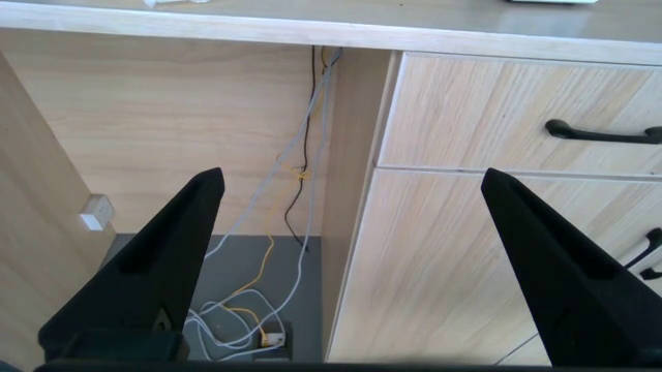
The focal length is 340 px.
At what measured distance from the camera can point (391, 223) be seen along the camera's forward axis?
0.450 metres

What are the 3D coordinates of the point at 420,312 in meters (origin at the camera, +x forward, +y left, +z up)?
(0.635, -0.169, -0.213)

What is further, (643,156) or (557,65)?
(643,156)

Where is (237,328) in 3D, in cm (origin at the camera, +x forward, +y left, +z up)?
(104.0, 28.1, -39.6)

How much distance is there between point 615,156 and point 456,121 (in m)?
0.213

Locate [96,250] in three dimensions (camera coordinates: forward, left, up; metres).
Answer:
(1.111, 0.762, -0.170)

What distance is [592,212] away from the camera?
0.482 m

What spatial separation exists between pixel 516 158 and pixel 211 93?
70.2 centimetres

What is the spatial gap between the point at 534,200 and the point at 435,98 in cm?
23.1

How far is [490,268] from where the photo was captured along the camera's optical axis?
1.749 feet

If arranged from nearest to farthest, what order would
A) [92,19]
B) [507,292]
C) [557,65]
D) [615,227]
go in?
[92,19] → [557,65] → [615,227] → [507,292]

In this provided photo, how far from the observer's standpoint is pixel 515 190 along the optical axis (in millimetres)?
113

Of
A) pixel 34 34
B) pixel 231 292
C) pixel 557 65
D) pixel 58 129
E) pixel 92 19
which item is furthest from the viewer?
pixel 231 292

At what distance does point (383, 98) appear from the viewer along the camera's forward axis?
0.317 meters

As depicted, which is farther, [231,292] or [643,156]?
[231,292]

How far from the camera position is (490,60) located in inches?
11.30

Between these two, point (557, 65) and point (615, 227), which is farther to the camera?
point (615, 227)

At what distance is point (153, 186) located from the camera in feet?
3.493

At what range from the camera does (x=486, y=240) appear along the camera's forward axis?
1.578 ft

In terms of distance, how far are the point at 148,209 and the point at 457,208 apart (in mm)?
1053

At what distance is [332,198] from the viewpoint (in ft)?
2.528

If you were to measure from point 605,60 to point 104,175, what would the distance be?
1180mm

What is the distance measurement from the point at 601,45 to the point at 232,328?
106.0cm
